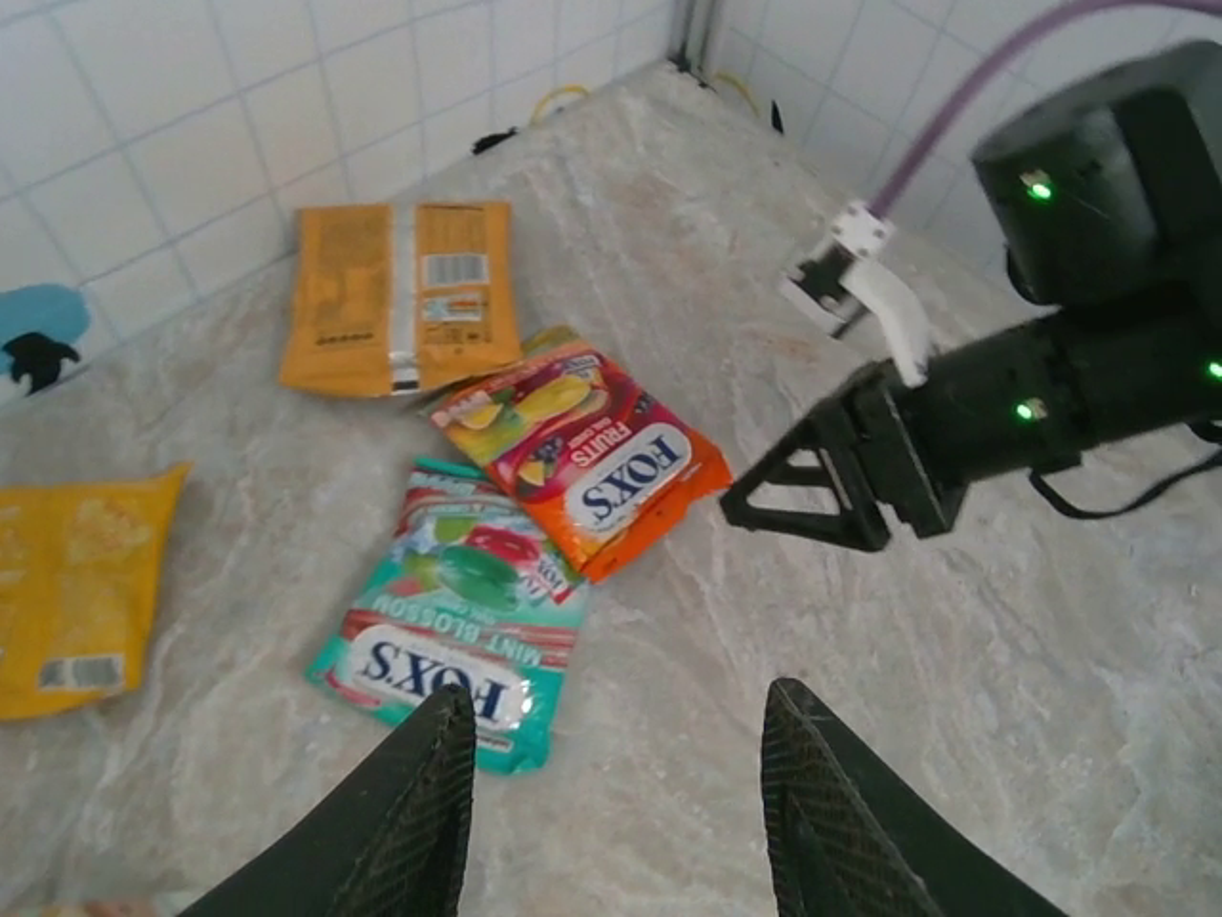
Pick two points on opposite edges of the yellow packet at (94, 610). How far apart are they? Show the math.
Physical size ≈ 12.2 cm
Edges: (94, 484), (94, 702)
Apparent size = 702 - 484 = 218 px
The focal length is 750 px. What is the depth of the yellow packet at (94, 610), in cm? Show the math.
Depth = focal length * physical size / apparent size = 750 * 12.2 / 218 = 42.0 cm
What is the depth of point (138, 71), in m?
0.424
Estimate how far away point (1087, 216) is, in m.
0.232
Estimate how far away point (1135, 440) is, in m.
0.545
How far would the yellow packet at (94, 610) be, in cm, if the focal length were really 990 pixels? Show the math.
Depth = focal length * physical size / apparent size = 990 * 12.2 / 218 = 55.4 cm
